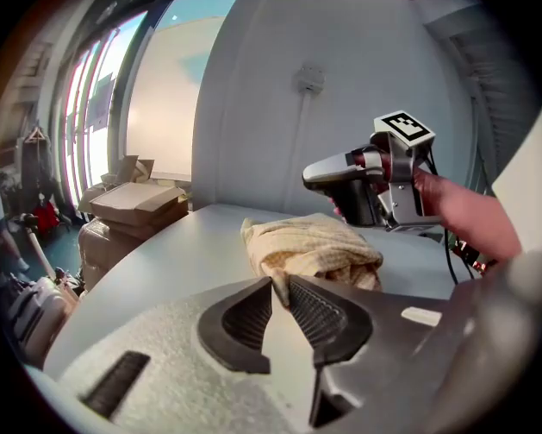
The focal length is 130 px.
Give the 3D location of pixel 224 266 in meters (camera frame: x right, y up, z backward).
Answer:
(-0.078, -0.083, -0.206)

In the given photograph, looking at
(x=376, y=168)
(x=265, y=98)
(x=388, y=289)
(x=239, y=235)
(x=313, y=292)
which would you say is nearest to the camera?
(x=313, y=292)

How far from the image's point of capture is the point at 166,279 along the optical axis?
15.3 centimetres

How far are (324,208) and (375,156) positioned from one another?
15.75 inches

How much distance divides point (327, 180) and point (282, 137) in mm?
332

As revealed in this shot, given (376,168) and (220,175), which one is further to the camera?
(220,175)

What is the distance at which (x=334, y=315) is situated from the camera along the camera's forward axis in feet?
0.182

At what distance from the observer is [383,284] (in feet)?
0.621

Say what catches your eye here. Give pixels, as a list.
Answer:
- pants (315,247)
- cloth (278,286)

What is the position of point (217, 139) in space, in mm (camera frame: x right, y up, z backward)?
(-184, 265, -390)

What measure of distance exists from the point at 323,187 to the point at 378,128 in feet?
0.377

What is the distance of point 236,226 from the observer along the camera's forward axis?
13.40 inches

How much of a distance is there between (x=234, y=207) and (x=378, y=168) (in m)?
0.431

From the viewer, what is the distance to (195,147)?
389 mm

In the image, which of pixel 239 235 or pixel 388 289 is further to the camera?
pixel 239 235

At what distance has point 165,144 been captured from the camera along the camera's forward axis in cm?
61.6

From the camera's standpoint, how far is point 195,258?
20.8 centimetres

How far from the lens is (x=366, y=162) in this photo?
0.426 feet
